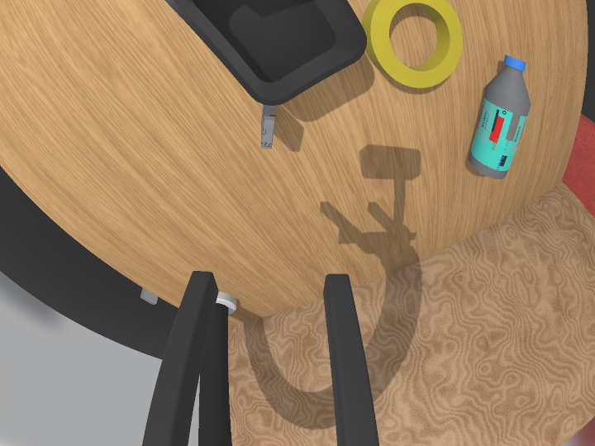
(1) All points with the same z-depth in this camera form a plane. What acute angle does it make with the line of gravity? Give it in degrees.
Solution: about 44°
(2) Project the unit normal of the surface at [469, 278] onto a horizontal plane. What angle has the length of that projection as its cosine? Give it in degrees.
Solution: about 0°
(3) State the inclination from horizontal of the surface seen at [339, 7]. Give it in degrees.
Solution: about 90°
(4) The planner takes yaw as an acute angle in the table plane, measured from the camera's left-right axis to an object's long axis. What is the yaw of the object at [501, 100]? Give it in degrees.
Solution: about 84°
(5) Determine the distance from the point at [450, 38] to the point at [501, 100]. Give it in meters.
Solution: about 0.10 metres
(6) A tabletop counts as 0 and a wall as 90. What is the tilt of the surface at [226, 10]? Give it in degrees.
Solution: about 0°
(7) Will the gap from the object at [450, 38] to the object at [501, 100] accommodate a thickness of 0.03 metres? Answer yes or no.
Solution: yes
